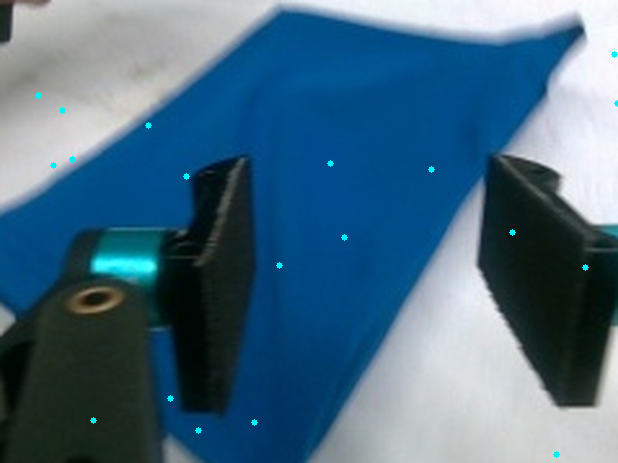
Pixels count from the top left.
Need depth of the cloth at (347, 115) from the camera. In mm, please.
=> 261mm
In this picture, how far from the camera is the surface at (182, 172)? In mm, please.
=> 254mm
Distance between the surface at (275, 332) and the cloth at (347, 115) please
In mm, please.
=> 115mm
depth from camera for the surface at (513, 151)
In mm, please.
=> 236mm
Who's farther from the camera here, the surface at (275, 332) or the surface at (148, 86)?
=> The surface at (148, 86)
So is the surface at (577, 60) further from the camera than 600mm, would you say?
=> No
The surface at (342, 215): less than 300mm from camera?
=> Yes
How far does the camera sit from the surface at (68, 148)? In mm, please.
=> 280mm
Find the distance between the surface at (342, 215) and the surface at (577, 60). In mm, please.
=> 148mm
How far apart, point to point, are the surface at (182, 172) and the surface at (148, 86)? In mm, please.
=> 80mm
